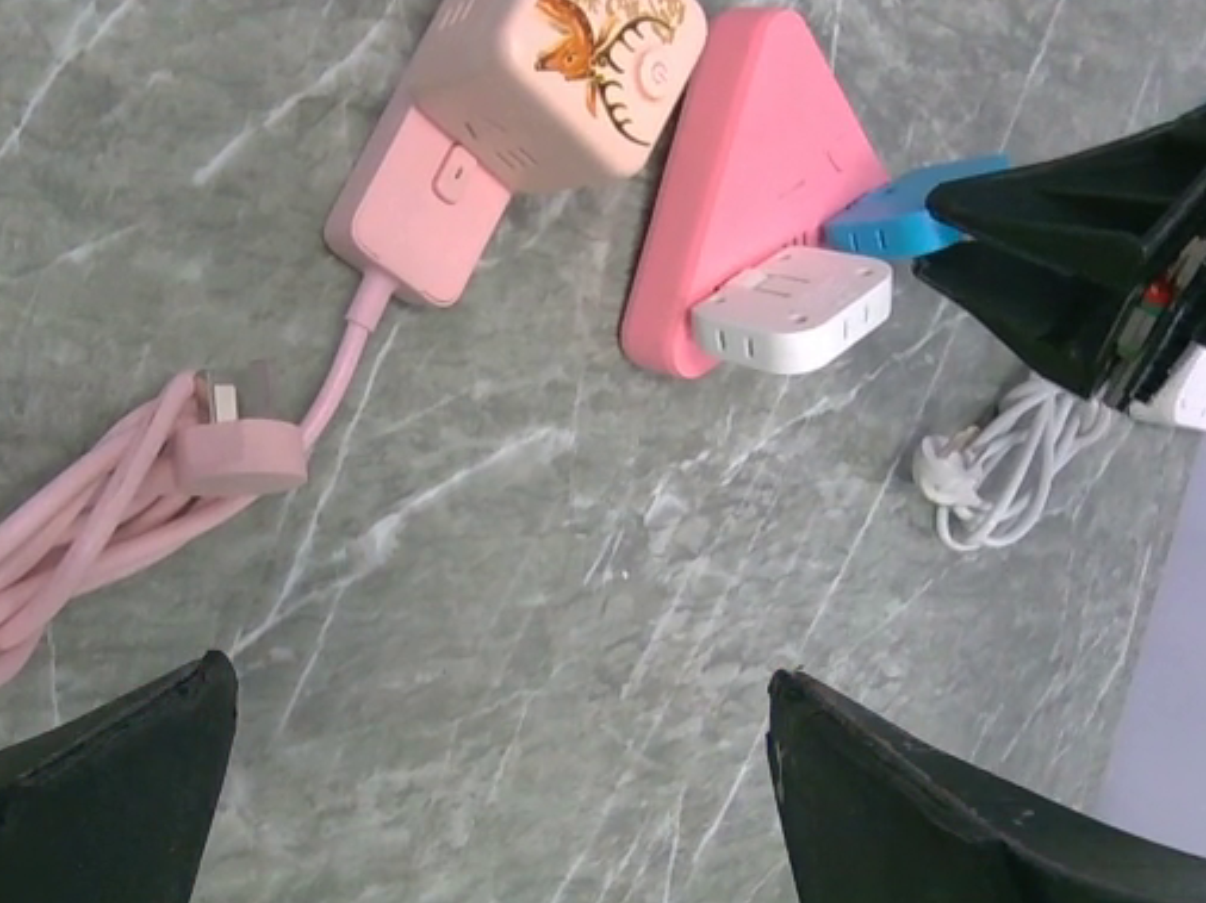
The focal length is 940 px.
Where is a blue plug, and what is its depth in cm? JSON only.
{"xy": [897, 218], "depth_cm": 35.5}
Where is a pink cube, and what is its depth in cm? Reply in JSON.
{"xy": [551, 82], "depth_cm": 24.3}
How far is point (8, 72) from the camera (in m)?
0.246
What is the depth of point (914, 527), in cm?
53.8
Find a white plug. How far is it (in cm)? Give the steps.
Position in the image: (797, 308)
Edges: (715, 356), (883, 263)
Span in the image = √((883 - 715)² + (356 - 263)²) = 192 px
True span ≈ 7.0 cm
Depth = focal length × true span / span in the image = 940 × 7.0 / 192 = 34.3 cm
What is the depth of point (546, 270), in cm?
35.7
